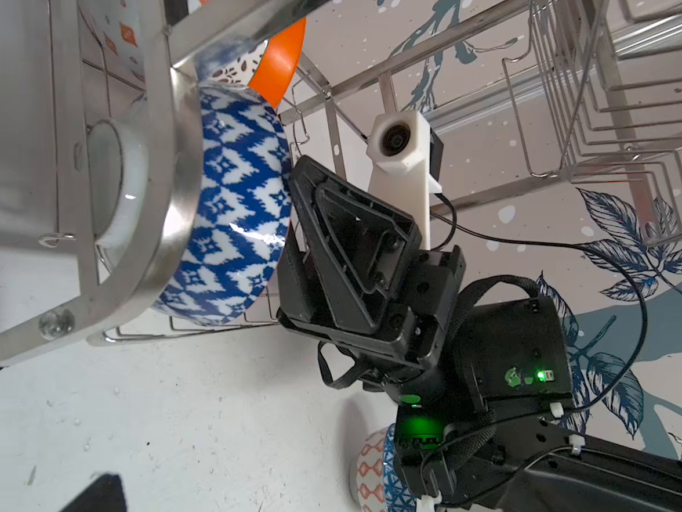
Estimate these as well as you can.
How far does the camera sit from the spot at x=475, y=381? The spot at x=475, y=381 sits about 254 millimeters away.
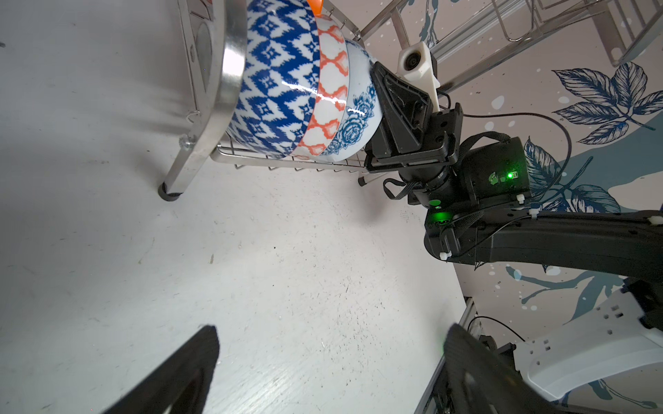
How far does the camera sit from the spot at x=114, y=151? The spot at x=114, y=151 sits about 181 millimeters away.
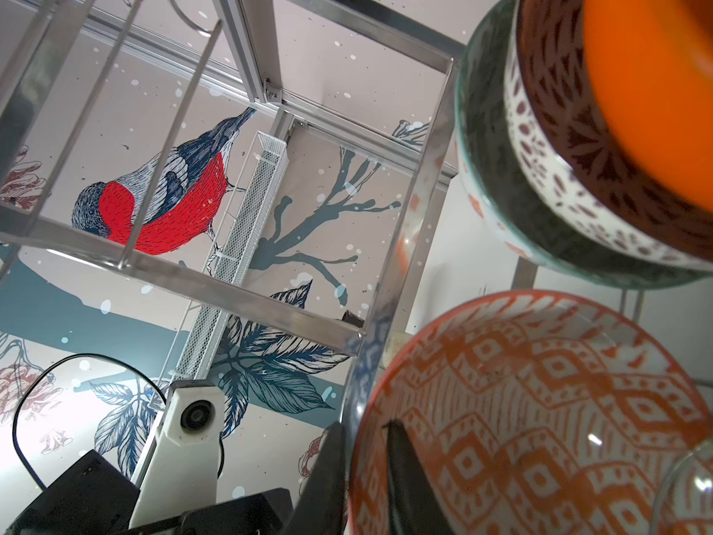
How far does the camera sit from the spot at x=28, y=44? The spot at x=28, y=44 sits about 133 millimeters away.
